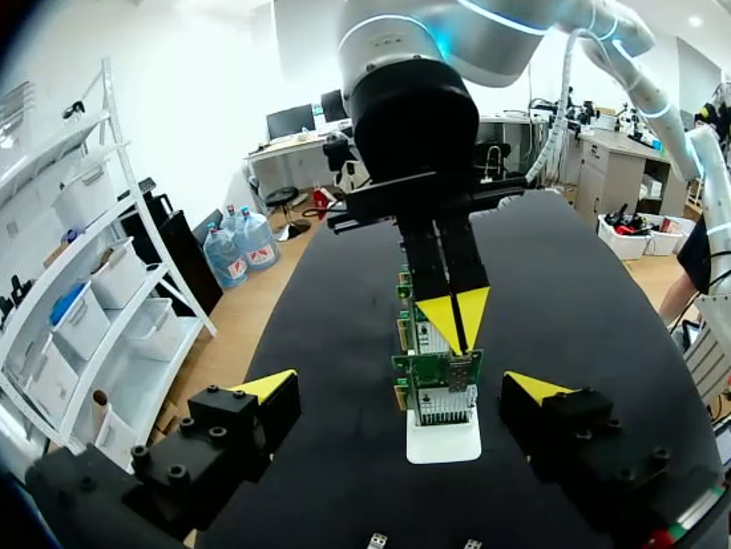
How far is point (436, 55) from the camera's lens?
0.390 ft

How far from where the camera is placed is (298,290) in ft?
1.730

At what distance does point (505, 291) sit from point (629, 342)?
229 millimetres

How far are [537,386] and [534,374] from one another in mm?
267

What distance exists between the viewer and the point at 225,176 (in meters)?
2.270

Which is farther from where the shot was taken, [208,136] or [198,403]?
[208,136]

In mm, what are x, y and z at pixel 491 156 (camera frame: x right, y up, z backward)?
(989, 963, -1945)

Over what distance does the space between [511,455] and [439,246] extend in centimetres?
24.0

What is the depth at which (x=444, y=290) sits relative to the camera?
6.17 inches

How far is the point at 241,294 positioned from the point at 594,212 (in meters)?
2.653

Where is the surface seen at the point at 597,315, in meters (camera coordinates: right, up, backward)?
(0.359, -0.066, -0.323)

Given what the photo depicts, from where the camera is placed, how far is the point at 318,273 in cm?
56.0

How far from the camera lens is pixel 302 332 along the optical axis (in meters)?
0.436

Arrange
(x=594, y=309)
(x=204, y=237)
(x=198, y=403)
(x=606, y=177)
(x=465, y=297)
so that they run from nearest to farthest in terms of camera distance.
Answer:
(x=198, y=403) → (x=465, y=297) → (x=594, y=309) → (x=606, y=177) → (x=204, y=237)

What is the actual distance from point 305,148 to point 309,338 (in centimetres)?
239.2

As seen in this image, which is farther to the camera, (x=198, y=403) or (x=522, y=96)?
(x=522, y=96)

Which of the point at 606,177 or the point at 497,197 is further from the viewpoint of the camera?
the point at 606,177

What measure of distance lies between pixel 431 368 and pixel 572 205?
8.797ft

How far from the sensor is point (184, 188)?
1801 mm

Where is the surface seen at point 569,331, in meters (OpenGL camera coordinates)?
(0.292, -0.085, -0.320)

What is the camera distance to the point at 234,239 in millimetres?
1874

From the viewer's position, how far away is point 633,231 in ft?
3.986

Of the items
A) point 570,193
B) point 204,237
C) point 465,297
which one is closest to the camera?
point 465,297
